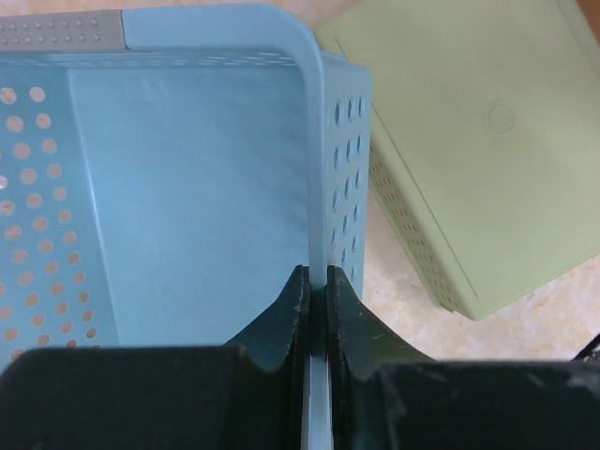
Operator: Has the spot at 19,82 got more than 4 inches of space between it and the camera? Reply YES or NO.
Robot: YES.
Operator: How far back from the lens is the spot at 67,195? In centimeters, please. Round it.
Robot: About 23 centimeters.
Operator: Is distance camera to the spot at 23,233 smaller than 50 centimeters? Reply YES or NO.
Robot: YES.
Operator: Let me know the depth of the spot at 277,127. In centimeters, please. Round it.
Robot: About 19 centimeters.
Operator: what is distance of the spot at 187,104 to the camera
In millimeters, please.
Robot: About 207 millimeters.
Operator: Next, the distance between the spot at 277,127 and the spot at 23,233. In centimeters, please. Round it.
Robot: About 14 centimeters.
